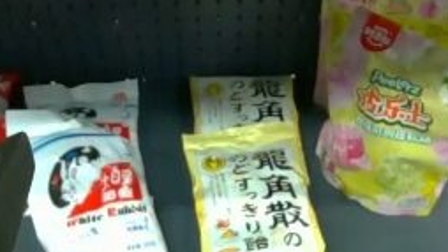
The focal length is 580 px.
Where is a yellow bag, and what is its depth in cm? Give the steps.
Pixel: (258, 222)
Edges: (197, 211), (307, 194)
Apparent span = √((307 - 197)² + (211 - 194)²) = 111 px
Real span ≈ 12.0 cm
Distance from the camera = focal length × real span / apparent span = 580 × 12.0 / 111 = 62.7 cm
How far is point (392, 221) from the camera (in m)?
0.64
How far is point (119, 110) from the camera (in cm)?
70.4
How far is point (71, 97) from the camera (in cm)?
70.1
